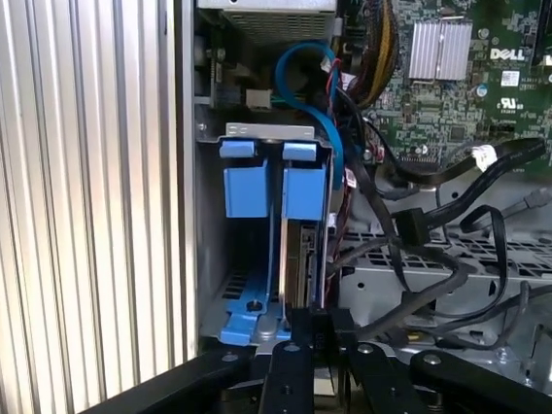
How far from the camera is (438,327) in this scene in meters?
0.251

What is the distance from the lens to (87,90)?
351 mm

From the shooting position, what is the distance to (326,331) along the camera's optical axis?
14.9 cm

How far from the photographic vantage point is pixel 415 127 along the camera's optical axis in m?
0.310

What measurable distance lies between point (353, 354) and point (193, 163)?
0.390 feet

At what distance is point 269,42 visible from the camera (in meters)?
0.237

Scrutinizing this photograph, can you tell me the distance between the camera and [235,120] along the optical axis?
239 mm

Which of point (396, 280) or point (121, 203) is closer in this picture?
point (396, 280)

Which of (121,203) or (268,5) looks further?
(121,203)

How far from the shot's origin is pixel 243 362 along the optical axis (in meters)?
0.107

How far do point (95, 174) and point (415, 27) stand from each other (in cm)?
30.8

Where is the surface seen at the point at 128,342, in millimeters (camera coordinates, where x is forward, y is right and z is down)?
(404, -154, 142)

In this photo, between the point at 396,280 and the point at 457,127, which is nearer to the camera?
the point at 396,280

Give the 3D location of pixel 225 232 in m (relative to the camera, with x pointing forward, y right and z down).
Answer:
(0.275, -0.036, 0.018)

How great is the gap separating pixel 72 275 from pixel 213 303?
21.9cm

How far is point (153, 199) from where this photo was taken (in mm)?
369

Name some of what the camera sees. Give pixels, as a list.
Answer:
- blue cable (281, 76)
- black disk wire (419, 292)

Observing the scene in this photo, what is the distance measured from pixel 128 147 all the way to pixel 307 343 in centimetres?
29.9
